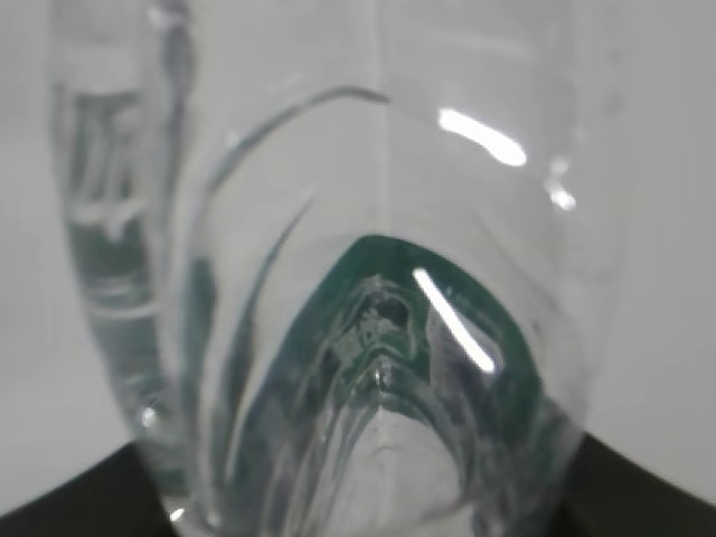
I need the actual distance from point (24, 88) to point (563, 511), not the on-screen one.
Roughly 263 millimetres.
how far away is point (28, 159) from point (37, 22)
Roughly 59 millimetres.
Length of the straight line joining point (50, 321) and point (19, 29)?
Roughly 134 millimetres.
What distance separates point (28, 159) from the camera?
Roughly 246 millimetres.
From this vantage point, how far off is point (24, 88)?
Roughly 239 millimetres.
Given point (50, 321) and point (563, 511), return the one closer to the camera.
Point (563, 511).
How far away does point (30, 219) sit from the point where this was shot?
Roughly 252 millimetres.
